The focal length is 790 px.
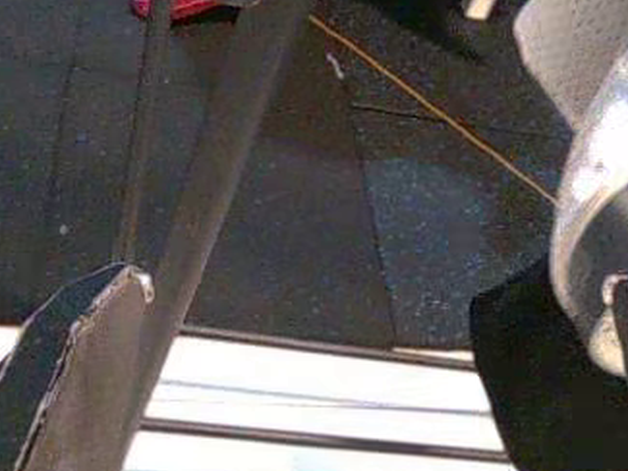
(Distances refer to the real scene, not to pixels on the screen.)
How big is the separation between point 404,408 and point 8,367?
34.87 inches

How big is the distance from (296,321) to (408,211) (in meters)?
0.28

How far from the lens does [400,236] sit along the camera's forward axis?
1.10 metres

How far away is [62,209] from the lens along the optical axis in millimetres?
953

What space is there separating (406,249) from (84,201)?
431 millimetres

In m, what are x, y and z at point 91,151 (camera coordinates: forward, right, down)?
(1.014, -0.287, -0.109)

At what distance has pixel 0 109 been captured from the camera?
1010mm

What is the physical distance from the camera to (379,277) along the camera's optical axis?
1040 millimetres

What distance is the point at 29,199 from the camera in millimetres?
948

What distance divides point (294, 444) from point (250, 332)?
142mm

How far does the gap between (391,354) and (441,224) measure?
0.26m

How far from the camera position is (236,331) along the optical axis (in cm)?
92.8

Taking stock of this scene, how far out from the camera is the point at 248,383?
89.1 centimetres

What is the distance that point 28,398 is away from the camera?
0.08 m

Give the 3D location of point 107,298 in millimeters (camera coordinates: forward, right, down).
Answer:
(95, -25, 7)

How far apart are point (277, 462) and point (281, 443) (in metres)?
0.02

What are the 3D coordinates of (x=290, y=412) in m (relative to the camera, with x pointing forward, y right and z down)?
(0.886, -0.026, 0.196)

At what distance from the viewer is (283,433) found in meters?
0.86
